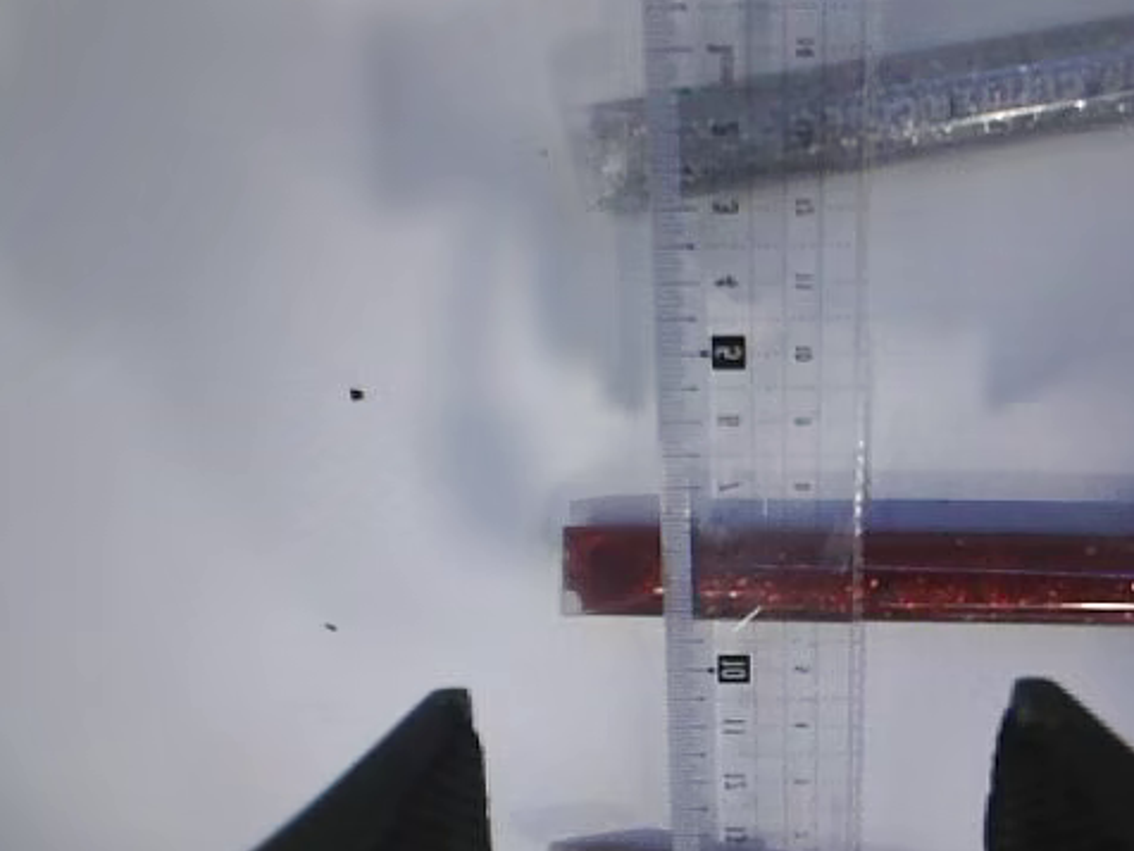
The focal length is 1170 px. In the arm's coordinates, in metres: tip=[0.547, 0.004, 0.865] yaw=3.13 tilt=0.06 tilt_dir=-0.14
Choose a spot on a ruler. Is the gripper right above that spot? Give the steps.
Ruler: at (756, 261)
Spot straight below the gripper: (747, 470)
Gap right in the picture ~ 0.002 m
Gap up in the picture ~ 0.032 m
Picture right, in the arm's axes = (cos(yaw), sin(yaw)) = (cos(3.13), sin(3.13)) = (-1.000, 0.012)
Picture up, in the arm's axes = (-sin(yaw), cos(yaw)) = (-0.012, -1.000)
Move = gap right * picture right + gap up * picture up = 0.002 * (-1.000, 0.012) + 0.032 * (-0.012, -1.000) = (-0.002, -0.032) m
Goal = tip + move = (0.547, 0.004) + (-0.002, -0.032) = (0.545, -0.028) m
Length of the move = sqrt((-0.002)**2 + (-0.032)**2) = 0.032 m
Lined up (within 0.02 m)? 0.032 >= 0.02, so no
